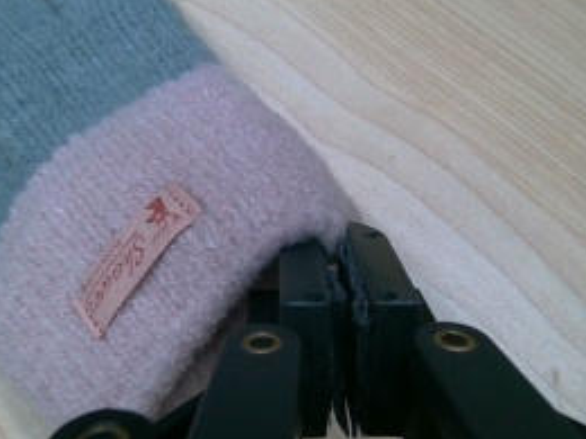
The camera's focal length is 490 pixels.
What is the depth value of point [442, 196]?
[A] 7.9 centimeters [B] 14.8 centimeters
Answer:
B
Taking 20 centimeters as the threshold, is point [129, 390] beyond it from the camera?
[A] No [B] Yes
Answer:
A
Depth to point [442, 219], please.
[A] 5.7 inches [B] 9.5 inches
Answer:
A
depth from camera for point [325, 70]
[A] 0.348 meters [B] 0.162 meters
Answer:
B
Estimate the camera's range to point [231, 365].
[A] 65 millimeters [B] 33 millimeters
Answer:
A
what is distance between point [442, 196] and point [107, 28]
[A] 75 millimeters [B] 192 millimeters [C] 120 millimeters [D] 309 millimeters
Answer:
C
